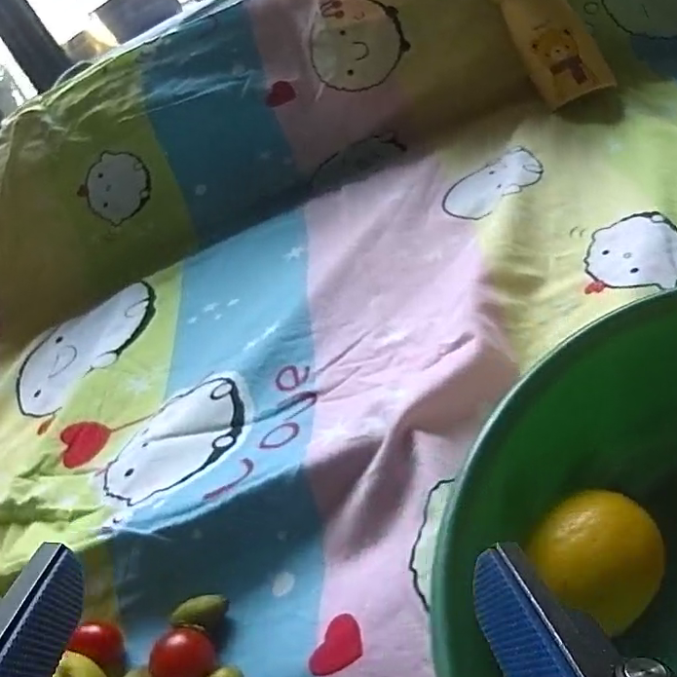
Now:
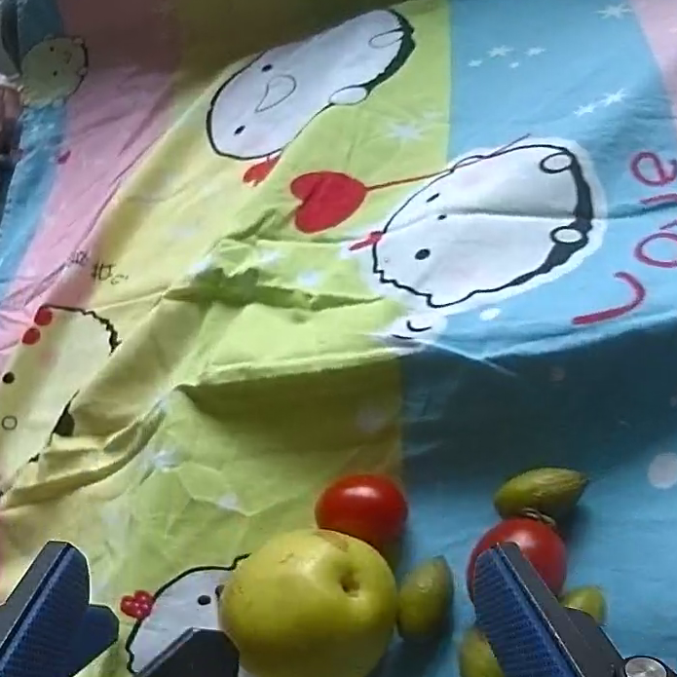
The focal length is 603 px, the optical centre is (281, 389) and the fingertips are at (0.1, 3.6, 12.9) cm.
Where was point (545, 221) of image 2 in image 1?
[210, 435]
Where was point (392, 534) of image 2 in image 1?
[112, 656]
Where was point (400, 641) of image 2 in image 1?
out of view
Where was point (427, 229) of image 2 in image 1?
[135, 455]
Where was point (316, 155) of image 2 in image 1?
[78, 410]
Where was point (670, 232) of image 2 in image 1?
[290, 421]
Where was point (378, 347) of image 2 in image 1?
[93, 537]
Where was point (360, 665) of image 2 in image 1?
out of view
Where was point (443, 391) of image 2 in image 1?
[133, 558]
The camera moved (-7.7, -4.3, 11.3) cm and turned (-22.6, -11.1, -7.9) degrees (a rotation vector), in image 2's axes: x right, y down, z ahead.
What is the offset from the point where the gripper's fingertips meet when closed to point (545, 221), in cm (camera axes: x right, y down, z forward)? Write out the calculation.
Same point in image 1: (210, 435)
Lens distortion: too large to triangulate
Depth by eye ≈ 22.5 cm
Right of the camera ≈ 10.9 cm
Down from the camera ≈ -6.9 cm
From the fingertips = (right, down, depth) - fingertips = (10.9, -6.9, 22.5) - (0.1, 3.6, 12.9) = (10.8, -10.5, 9.6) cm
Between the fingers? no
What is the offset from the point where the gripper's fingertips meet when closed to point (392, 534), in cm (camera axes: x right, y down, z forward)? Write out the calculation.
Same point in image 1: (112, 656)
Lens distortion: too large to triangulate
Depth by eye ≈ 20.5 cm
Right of the camera ≈ 3.9 cm
Down from the camera ≈ 5.1 cm
From the fingertips = (right, down, depth) - fingertips = (3.9, 5.1, 20.5) - (0.1, 3.6, 12.9) = (3.8, 1.5, 7.6) cm
Between the fingers? no
